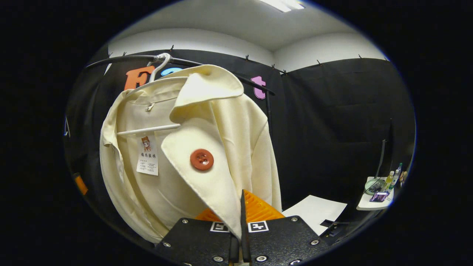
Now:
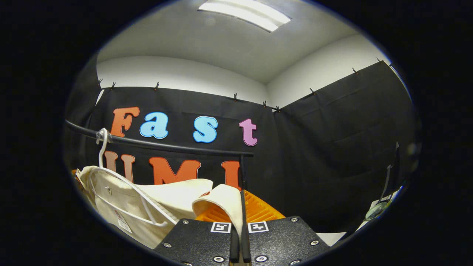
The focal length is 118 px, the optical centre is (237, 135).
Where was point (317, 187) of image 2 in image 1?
[318, 144]
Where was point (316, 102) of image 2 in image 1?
[321, 72]
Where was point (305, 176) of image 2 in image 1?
[307, 133]
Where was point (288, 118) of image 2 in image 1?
[294, 81]
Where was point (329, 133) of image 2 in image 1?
[330, 99]
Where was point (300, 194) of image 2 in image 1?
[303, 150]
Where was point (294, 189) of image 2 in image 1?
[297, 144]
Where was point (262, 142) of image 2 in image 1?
[269, 97]
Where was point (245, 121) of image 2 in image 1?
[256, 77]
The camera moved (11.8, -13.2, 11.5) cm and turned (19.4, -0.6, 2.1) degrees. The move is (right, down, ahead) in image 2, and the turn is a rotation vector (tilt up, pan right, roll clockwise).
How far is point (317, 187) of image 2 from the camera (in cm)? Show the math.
In image 1: (318, 144)
Lens distortion: too large to triangulate
Estimated depth ≈ 77.6 cm
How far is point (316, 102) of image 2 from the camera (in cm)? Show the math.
In image 1: (321, 72)
Lens distortion: too large to triangulate
Estimated depth ≈ 104.7 cm
